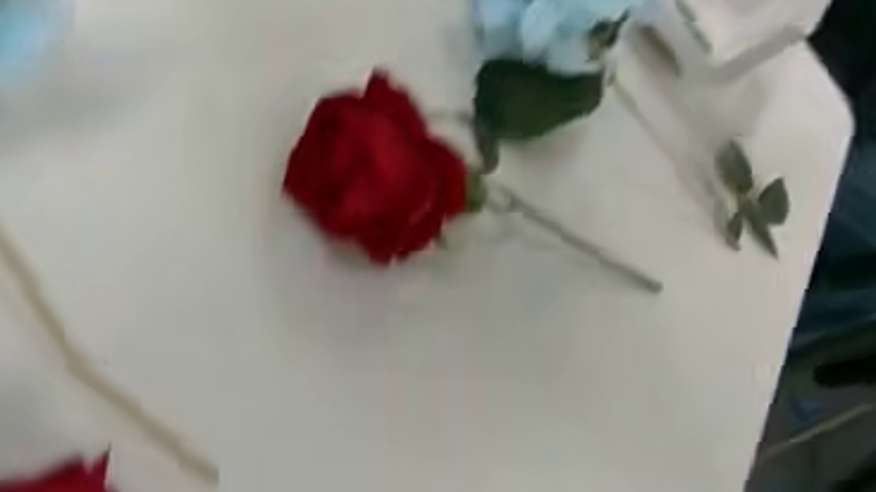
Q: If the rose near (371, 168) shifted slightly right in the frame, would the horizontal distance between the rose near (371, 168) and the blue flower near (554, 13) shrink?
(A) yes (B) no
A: A
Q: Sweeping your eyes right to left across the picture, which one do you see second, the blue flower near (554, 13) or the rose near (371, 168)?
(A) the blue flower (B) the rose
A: B
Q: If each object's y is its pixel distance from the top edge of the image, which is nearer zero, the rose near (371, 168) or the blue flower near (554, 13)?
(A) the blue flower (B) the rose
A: A
